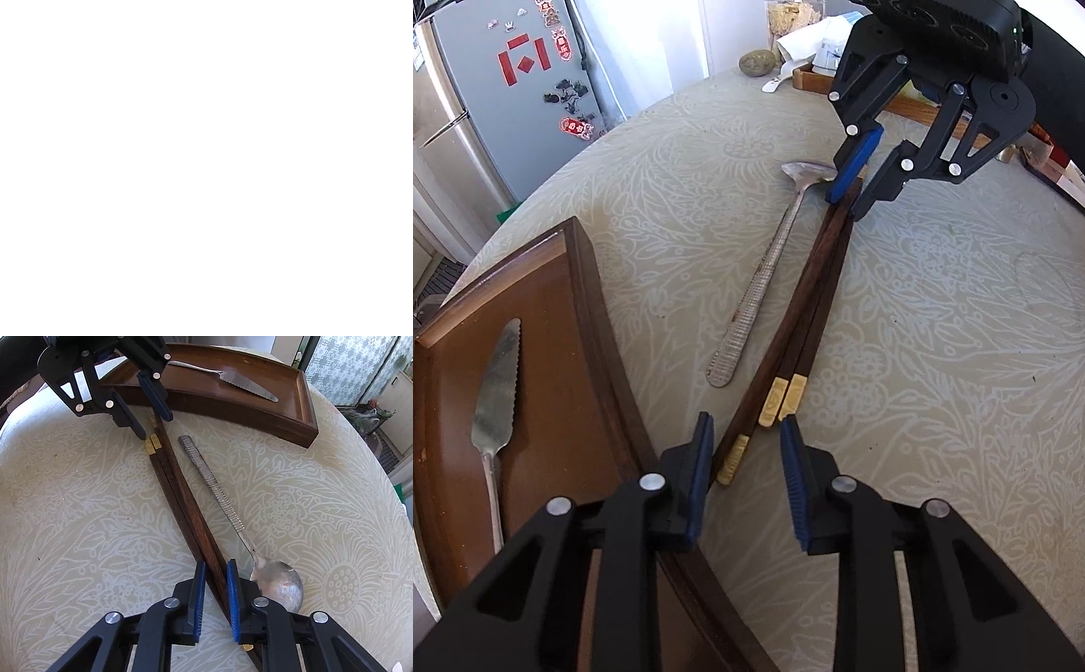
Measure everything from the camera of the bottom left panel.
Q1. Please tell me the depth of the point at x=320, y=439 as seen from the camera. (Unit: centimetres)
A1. About 20.6 centimetres

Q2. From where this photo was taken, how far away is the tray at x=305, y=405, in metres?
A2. About 0.203 metres

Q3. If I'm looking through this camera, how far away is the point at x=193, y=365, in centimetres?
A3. About 24.6 centimetres

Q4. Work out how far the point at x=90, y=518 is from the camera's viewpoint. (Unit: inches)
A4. About 5.6 inches

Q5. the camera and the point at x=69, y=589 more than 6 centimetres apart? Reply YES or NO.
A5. YES

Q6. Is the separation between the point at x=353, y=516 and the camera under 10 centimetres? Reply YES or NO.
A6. NO

